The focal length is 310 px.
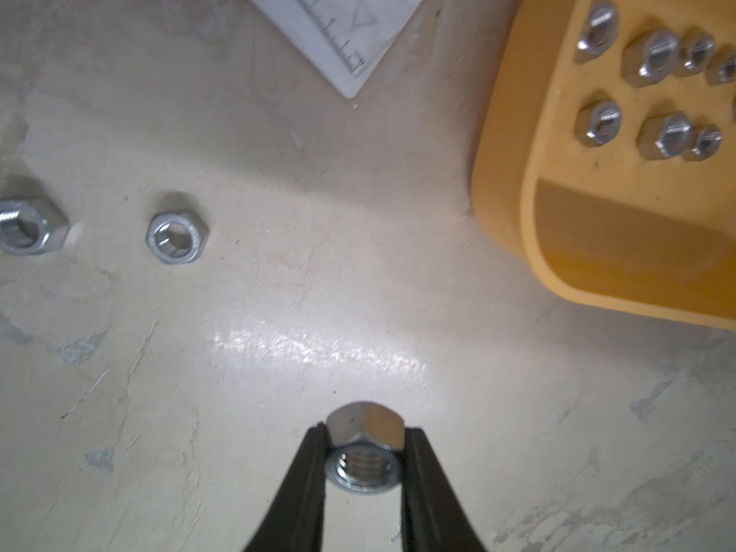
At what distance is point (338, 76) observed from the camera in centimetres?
14.8

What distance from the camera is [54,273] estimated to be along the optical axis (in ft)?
0.503

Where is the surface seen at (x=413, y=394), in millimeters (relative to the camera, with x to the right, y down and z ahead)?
(31, 77, 218)

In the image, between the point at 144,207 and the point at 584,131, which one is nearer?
the point at 144,207

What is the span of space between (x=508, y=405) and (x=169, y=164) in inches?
10.45

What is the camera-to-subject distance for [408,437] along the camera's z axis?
0.092 m

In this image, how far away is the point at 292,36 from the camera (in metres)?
0.138

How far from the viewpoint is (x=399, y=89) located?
15.6cm

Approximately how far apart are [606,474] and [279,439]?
30.0 centimetres

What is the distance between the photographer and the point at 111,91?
0.135 meters

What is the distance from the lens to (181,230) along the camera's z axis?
157 millimetres

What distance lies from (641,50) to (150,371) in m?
0.320

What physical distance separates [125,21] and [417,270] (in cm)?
17.6

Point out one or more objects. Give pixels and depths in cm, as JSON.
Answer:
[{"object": "yellow storage box", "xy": [527, 215], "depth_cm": 12.2}, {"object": "silver nut", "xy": [364, 432], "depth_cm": 8.2}, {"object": "desktop", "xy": [323, 343], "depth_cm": 19.3}]

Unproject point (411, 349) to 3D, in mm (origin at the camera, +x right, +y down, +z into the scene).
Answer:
(29, 45, 206)

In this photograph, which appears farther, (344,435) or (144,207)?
(144,207)

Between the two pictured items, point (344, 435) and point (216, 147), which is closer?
point (344, 435)

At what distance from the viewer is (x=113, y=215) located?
15.0 centimetres
